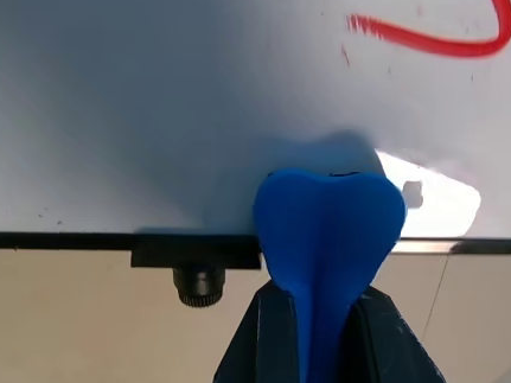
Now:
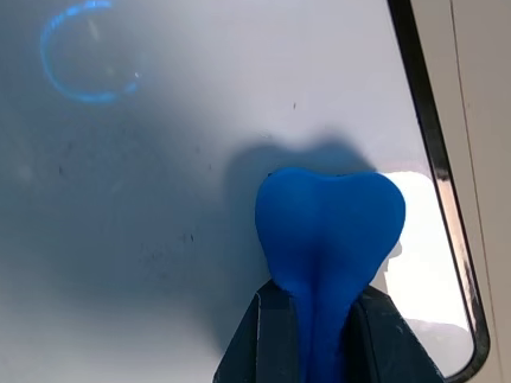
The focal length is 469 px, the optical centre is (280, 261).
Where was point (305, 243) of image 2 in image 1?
moved
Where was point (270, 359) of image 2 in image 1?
on the gripper
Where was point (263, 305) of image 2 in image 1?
on the gripper
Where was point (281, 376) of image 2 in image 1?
on the gripper
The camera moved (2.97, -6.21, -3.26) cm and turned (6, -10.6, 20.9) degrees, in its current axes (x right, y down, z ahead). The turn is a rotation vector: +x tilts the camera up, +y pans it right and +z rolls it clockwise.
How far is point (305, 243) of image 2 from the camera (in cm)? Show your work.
Same point in image 1: it moved, so can't triangulate
Depth by eye ~ 10.8 cm
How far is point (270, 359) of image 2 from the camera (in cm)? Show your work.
Same point in image 1: it moves with the camera, so can't triangulate
Depth by eye ~ 8.8 cm
